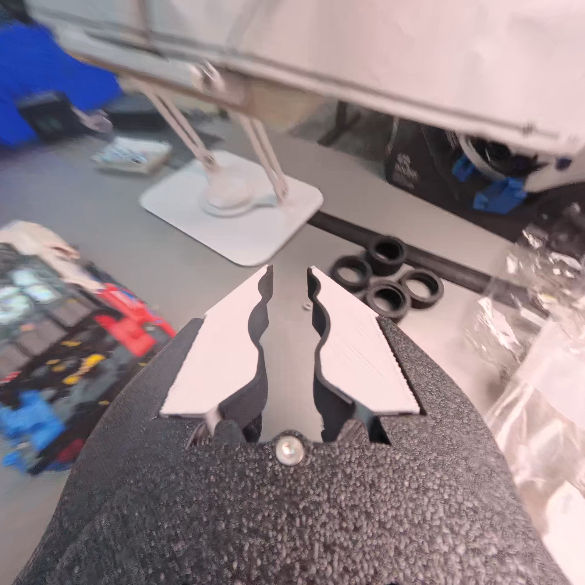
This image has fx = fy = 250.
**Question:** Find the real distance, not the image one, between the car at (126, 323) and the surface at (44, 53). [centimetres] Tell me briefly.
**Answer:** 59.2 cm

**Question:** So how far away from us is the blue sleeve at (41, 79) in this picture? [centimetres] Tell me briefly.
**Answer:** Depth: 44.4 cm.

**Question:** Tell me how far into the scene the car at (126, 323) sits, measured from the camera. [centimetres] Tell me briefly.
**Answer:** 19.7 cm or so.

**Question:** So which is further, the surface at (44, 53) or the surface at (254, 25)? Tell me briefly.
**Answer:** Probably the surface at (44, 53).

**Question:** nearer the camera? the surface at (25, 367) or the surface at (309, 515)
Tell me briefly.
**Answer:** It's the surface at (309, 515).

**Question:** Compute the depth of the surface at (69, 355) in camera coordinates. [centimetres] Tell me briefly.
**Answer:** I'd estimate 17.6 cm.

